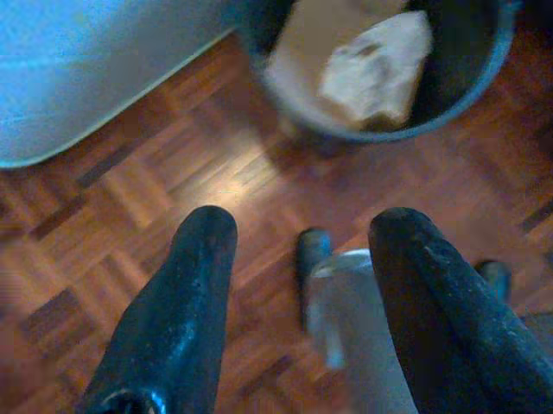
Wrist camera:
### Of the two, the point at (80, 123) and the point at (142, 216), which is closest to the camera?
The point at (80, 123)

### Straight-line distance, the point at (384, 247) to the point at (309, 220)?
About 56 centimeters

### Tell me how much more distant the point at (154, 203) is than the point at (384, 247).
About 55 centimeters

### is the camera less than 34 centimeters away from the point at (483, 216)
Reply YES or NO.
NO

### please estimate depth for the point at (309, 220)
About 65 centimeters

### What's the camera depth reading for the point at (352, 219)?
About 65 centimeters

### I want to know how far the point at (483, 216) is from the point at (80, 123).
About 70 centimeters

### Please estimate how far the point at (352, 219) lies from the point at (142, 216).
About 39 centimeters

